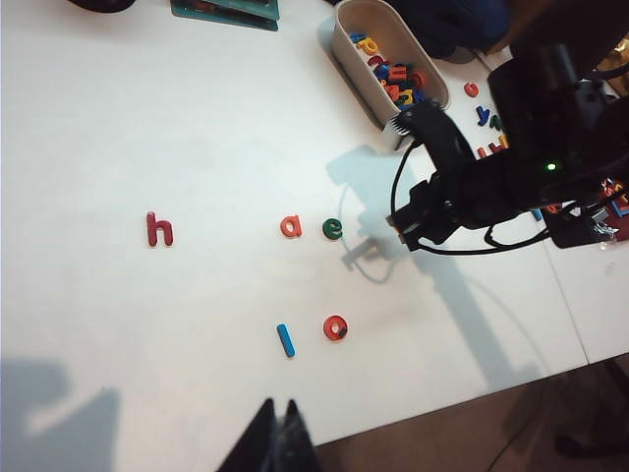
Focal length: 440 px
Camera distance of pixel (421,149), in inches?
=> The distance from the camera to pixel (421,149) is 23.5 inches.
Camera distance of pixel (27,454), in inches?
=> The distance from the camera to pixel (27,454) is 12.4 inches.
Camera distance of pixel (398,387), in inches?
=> The distance from the camera to pixel (398,387) is 17.9 inches.
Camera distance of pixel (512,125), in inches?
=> The distance from the camera to pixel (512,125) is 13.3 inches.
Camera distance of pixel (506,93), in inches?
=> The distance from the camera to pixel (506,93) is 13.3 inches.
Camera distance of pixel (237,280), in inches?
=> The distance from the camera to pixel (237,280) is 16.8 inches.
